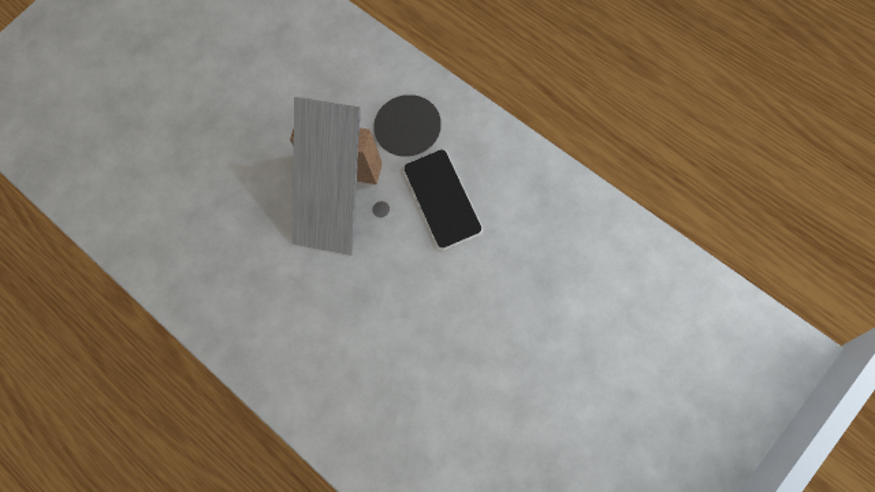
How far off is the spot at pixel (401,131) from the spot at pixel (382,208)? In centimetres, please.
~12 cm
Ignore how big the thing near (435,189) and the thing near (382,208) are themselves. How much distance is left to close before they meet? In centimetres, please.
~4 cm
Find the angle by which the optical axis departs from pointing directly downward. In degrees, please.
~20°
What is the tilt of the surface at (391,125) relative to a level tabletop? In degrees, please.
~0°
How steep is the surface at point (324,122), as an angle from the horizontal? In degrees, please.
~44°
